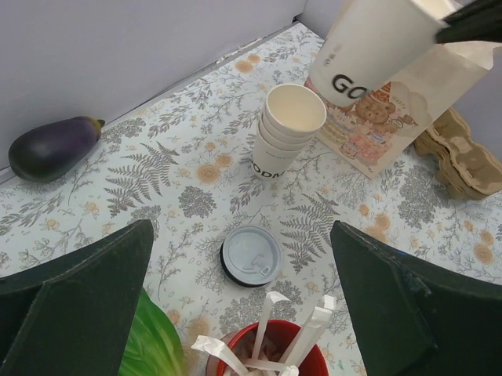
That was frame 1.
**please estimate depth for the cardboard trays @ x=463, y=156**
Roughly 62.7 cm.

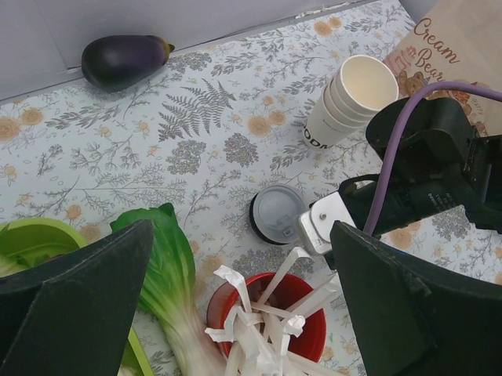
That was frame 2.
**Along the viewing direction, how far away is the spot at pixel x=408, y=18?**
Roughly 72.5 cm.

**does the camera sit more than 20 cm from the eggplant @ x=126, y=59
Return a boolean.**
True

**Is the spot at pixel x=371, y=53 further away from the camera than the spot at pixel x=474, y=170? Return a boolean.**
True

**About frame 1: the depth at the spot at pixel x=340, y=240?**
Roughly 13.8 cm.

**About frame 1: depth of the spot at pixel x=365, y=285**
Roughly 10.9 cm.

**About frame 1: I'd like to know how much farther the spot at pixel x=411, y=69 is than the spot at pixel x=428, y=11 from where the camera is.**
Roughly 19.4 cm.

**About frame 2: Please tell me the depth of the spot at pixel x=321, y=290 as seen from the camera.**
Roughly 27.2 cm.

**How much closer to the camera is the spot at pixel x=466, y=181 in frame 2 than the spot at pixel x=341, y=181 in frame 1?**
34.4 cm.

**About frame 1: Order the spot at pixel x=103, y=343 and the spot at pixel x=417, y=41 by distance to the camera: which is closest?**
The spot at pixel x=103, y=343.

